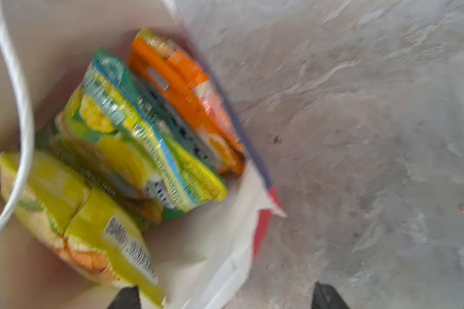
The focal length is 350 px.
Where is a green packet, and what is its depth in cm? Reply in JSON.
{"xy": [105, 123], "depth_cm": 25.8}
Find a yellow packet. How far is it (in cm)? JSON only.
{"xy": [70, 215], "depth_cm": 24.2}
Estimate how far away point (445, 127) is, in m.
0.33
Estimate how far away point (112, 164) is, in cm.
27.6
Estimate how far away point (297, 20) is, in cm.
49.0
